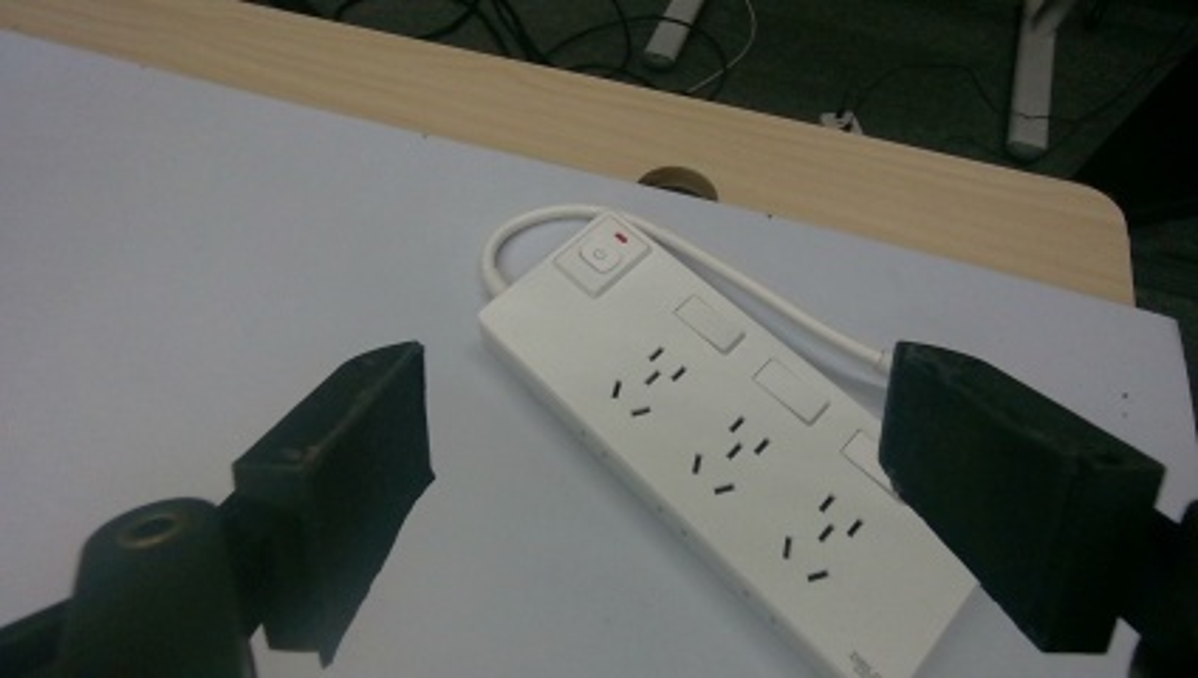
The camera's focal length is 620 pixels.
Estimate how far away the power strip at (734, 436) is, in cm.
23.9
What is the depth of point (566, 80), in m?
0.407
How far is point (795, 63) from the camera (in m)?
1.259
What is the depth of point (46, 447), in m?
0.273
